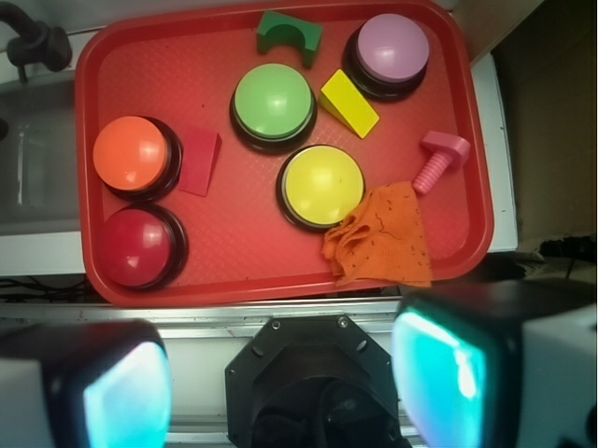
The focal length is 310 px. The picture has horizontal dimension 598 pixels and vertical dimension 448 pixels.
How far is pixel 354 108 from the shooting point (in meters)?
0.304

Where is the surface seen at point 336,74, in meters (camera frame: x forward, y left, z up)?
(0.291, -0.051, 0.148)

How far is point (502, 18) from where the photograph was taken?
258 mm

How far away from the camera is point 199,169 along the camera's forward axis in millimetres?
298

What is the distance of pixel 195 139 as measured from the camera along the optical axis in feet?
0.961

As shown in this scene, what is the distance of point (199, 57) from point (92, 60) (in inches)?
4.44

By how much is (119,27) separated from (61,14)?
0.234ft

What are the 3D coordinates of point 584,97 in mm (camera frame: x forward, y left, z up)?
(240, -269, 117)

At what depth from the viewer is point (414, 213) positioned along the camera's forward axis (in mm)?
298

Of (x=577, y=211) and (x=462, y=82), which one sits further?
(x=462, y=82)

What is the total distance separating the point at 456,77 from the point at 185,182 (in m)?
0.307

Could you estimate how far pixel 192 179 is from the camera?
30.1 cm

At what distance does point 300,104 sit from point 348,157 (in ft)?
0.216

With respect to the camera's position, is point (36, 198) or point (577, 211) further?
point (36, 198)

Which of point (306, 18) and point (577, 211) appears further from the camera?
point (306, 18)

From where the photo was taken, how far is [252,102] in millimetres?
280

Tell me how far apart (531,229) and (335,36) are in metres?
0.292

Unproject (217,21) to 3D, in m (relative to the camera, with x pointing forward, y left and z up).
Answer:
(0.312, 0.070, 0.218)

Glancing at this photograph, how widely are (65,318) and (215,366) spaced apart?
6.27 inches

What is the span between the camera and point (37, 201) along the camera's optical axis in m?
0.307

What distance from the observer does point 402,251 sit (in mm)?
276
